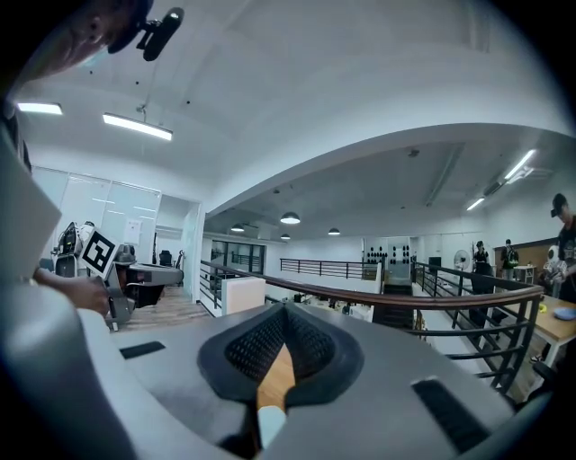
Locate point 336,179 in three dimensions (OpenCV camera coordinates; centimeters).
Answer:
(126.3, -148.9, 334.3)

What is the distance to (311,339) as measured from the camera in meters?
0.074

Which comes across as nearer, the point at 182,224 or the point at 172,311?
the point at 172,311

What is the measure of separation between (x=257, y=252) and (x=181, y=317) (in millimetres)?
4693

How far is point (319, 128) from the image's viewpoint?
1152mm

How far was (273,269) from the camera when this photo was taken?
22.829ft

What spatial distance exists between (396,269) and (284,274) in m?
5.517

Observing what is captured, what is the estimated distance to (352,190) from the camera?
12.413ft

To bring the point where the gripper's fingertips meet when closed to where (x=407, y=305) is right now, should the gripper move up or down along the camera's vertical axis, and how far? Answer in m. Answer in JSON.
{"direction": "down", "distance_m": 0.374}

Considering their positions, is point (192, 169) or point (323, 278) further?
point (323, 278)

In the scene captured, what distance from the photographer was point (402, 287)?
418.1cm

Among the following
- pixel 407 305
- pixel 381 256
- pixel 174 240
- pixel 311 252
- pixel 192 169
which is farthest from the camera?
pixel 311 252

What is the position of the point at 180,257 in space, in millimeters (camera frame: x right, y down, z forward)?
(-3431, 707, 3618)

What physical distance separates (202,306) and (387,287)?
20.431 feet

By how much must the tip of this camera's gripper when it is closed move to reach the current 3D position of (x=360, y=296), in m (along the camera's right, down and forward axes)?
(0.502, 0.367, 0.720)

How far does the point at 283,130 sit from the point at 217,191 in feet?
6.314

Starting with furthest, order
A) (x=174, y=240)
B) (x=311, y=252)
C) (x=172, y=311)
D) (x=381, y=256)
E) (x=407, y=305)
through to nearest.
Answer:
(x=311, y=252) → (x=381, y=256) → (x=174, y=240) → (x=172, y=311) → (x=407, y=305)

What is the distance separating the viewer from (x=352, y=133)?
0.928 metres

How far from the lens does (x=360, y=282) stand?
5.117 meters

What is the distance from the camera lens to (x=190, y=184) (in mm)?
2527

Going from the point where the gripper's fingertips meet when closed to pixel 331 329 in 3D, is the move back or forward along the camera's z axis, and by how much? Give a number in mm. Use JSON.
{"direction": "back", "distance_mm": 41}

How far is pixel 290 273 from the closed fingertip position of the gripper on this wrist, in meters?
7.434

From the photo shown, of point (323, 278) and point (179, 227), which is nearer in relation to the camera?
point (179, 227)

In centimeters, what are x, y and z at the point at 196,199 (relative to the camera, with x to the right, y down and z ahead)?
(-205.6, -79.2, 265.1)

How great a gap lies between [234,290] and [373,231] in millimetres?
5633

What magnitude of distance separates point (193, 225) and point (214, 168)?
1.488m

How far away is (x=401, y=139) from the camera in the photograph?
739mm
